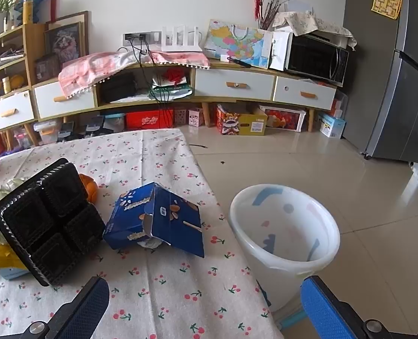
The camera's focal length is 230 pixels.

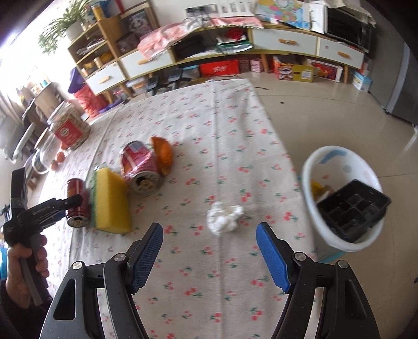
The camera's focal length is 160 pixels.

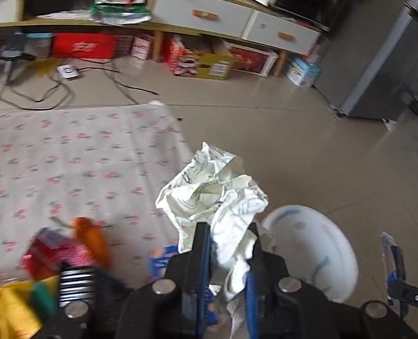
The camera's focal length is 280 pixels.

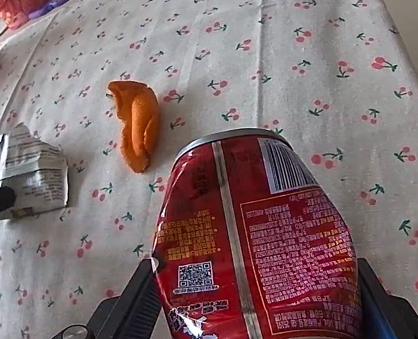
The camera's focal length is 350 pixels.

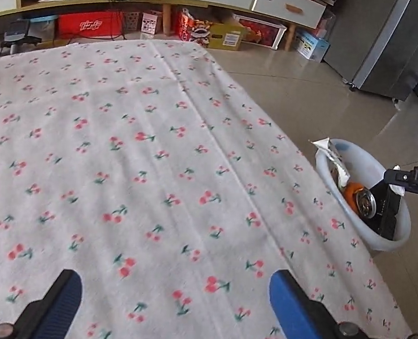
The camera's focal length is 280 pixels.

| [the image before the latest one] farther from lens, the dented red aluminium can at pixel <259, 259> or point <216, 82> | point <216, 82> |
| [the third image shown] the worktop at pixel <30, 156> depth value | 33.5 cm |
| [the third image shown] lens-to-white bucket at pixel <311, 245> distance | 50.7 cm |
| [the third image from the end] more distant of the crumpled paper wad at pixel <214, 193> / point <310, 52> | point <310, 52> |
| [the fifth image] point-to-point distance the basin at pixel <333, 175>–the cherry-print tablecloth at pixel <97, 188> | 29.0 cm |
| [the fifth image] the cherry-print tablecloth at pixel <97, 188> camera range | 20.8 cm |
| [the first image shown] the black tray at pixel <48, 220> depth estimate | 19.2 cm |
